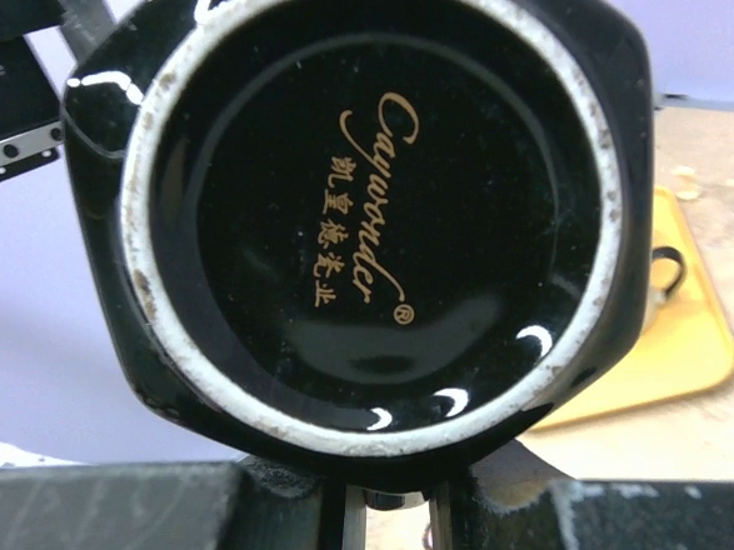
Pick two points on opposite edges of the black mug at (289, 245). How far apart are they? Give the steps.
True span ≈ 6.9 cm
Edge pixels: (86, 245), (648, 245)
Apparent span = 648 - 86 = 562 px
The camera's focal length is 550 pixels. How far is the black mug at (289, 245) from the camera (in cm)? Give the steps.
Distance from the camera = focal length × true span / apparent span = 550 × 6.9 / 562 = 6.8 cm
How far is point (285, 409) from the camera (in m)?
0.067
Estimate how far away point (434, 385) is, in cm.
7.3
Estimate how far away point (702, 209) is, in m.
0.611
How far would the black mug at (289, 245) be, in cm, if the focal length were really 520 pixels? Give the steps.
Distance from the camera = focal length × true span / apparent span = 520 × 6.9 / 562 = 6.4 cm
